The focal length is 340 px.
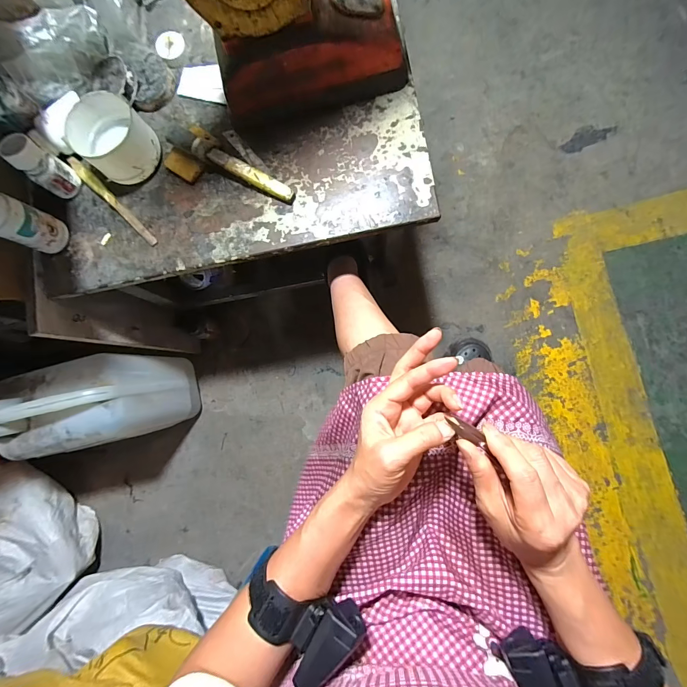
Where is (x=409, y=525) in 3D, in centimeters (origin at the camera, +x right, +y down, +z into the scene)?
(6.6, 18.0, 33.8)

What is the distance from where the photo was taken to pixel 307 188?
1.492ft

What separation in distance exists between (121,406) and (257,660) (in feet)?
1.54

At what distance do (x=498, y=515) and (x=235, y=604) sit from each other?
23.6cm

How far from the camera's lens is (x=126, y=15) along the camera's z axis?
471 mm

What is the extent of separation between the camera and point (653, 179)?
31.11 inches

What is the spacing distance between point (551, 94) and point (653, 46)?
27.0 centimetres

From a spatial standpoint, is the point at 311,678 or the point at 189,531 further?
the point at 189,531

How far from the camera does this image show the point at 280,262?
852mm

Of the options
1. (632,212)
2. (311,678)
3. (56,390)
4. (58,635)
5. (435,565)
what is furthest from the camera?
(632,212)

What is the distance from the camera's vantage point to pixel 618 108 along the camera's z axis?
0.80 metres

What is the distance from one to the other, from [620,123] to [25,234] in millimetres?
1176

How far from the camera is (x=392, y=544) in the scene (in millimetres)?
336

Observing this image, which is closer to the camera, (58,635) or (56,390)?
(56,390)

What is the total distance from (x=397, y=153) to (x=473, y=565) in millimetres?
482

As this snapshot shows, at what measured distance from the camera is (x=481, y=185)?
2.691 feet

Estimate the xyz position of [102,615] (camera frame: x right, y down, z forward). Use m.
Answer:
(-0.454, 0.512, 0.641)

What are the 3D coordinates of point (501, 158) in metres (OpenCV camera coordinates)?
(0.380, -0.445, 0.819)

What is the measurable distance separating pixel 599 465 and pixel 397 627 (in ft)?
2.18

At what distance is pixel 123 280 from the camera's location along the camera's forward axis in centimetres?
46.7

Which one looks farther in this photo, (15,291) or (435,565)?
(15,291)

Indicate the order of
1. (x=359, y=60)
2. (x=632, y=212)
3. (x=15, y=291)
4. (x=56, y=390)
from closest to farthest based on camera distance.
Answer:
(x=359, y=60)
(x=15, y=291)
(x=56, y=390)
(x=632, y=212)

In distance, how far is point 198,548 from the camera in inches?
31.83
